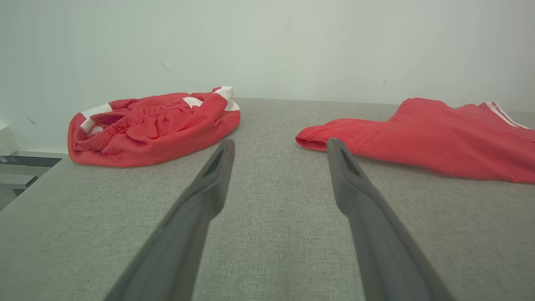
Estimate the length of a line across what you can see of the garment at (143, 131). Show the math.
True size ~ 24.3 cm
Edges: (68, 141), (240, 119)
Apparent size = sqrt((240 - 68)**2 + (141 - 119)**2) = 173 px
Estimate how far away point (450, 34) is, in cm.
56.1
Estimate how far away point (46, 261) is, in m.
0.182
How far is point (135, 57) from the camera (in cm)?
58.6
